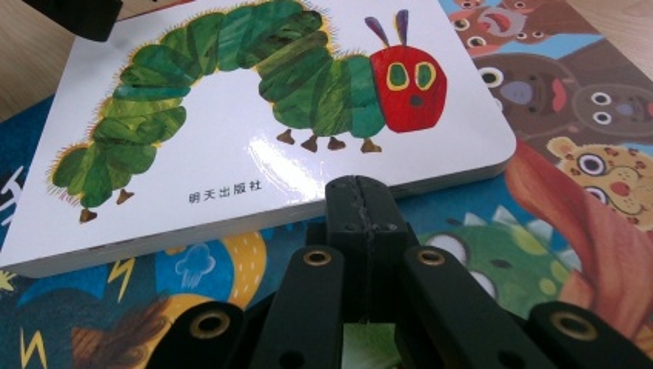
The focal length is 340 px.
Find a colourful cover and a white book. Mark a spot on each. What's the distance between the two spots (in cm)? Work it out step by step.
Colourful cover: at (547, 245), depth: about 10.0 cm
White book: at (395, 96), depth: about 11.0 cm
Difference in the image plane: about 6.5 cm
Depth difference = 11.0 - 10.0 = 1.0 cm
Distance = sqrt(difference in the image plane^2 + depth difference^2) = sqrt(6.5^2 + 1.0^2) = 6.6 cm
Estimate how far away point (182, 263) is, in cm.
11.8
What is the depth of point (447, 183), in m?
0.099
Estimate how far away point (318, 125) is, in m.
0.108
